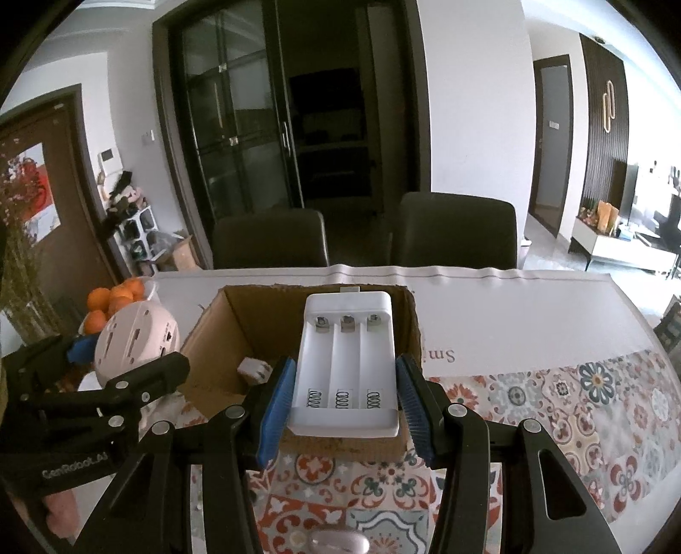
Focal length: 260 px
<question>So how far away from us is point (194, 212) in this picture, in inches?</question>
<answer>About 59.7 in.</answer>
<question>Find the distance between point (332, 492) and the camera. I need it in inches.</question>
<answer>Close to 9.2 in.</answer>
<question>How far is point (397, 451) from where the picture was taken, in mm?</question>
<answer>Its depth is about 220 mm.</answer>
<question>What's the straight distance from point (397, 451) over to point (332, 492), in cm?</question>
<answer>My estimate is 9.6 cm.</answer>
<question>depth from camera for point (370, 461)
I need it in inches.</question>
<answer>Somewhere near 10.3 in.</answer>
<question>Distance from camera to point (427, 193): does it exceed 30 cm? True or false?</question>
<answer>True.</answer>
